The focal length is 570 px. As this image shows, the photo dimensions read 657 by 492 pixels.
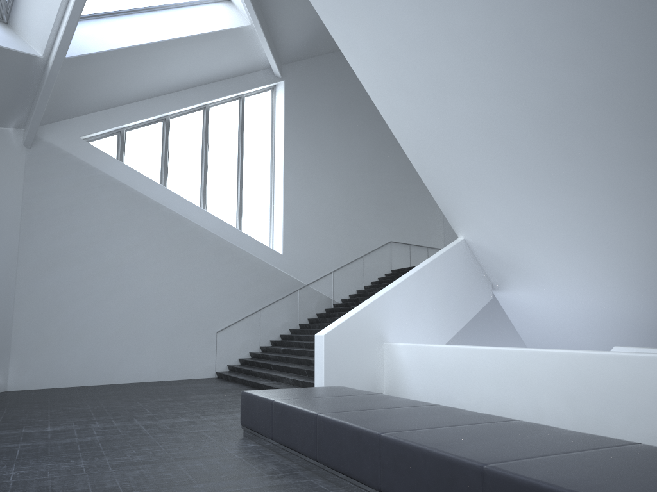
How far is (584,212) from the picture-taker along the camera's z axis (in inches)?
403

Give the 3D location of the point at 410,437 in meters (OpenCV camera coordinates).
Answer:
(0.61, 1.42, 4.21)

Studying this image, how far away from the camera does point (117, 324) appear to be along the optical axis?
14337 millimetres

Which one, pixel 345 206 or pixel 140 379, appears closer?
pixel 140 379

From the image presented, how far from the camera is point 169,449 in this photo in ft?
21.4

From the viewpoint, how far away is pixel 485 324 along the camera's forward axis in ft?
70.3

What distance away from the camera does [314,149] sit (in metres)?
19.5

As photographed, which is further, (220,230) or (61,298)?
(220,230)

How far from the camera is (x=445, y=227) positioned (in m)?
24.0

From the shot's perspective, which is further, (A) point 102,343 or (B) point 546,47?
(A) point 102,343

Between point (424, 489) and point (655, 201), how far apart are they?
6.96 m

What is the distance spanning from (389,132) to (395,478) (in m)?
19.3

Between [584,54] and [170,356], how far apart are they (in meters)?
12.1

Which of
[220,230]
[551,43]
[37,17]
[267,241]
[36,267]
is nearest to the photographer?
[551,43]

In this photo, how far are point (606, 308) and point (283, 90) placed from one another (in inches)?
469

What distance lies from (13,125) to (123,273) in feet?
14.0

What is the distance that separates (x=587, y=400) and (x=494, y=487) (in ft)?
14.8

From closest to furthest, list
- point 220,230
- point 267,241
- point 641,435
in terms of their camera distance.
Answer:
point 641,435 < point 220,230 < point 267,241

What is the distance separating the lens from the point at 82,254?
45.8 ft

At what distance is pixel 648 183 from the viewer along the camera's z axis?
8.53 metres

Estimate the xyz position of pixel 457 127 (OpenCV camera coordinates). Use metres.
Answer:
(2.48, -2.28, 10.92)

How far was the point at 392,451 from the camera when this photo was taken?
421 centimetres

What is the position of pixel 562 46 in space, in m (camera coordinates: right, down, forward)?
(3.14, -2.68, 7.64)
